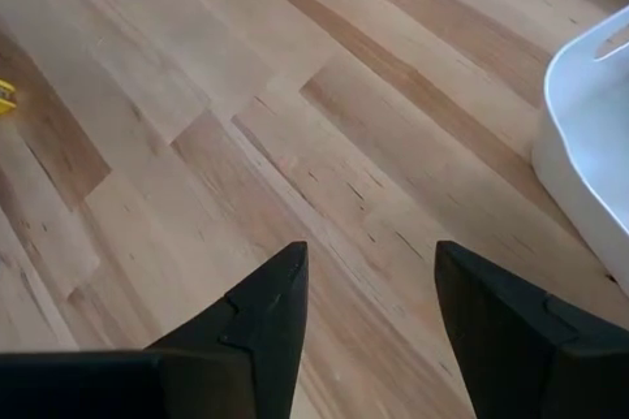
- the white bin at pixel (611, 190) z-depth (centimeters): 21.9
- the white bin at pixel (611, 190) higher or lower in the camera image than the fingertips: higher
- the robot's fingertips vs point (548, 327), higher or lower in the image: higher
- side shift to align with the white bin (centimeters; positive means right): +13.3
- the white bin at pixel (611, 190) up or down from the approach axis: down
